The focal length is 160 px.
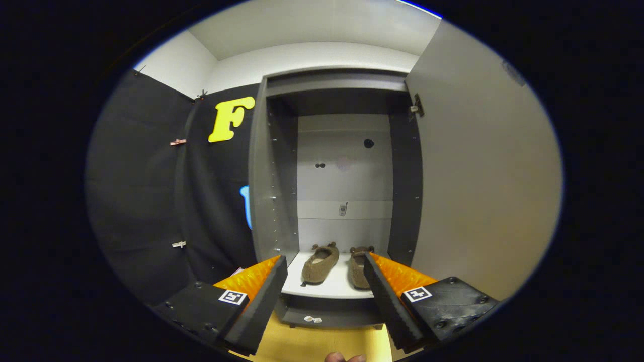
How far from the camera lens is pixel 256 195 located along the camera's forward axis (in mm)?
312

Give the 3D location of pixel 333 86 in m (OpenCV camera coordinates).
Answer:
(0.016, -0.255, 0.297)

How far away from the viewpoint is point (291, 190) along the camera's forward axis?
0.530 m

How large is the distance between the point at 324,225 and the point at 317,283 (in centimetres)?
27.4

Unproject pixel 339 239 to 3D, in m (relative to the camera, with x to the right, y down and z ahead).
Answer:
(0.051, 0.224, 0.598)

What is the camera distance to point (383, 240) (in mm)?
584

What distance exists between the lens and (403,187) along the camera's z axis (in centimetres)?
43.7

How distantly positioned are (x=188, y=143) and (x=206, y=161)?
208 millimetres

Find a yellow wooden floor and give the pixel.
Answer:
(322, 344)

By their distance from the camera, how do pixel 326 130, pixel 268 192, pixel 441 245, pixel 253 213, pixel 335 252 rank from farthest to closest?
1. pixel 326 130
2. pixel 335 252
3. pixel 268 192
4. pixel 253 213
5. pixel 441 245

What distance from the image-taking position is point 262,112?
315mm

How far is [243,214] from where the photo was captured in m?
0.685

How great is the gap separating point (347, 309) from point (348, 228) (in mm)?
352

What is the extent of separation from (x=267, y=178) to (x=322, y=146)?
0.284 metres

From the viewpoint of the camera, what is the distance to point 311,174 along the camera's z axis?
23.17 inches

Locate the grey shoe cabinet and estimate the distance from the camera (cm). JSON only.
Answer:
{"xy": [273, 191], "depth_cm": 39.7}

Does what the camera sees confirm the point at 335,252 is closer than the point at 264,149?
No

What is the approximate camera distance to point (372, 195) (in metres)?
0.575

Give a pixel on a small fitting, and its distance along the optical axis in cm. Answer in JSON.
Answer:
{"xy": [342, 208], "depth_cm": 58.8}

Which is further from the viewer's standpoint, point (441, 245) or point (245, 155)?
point (245, 155)
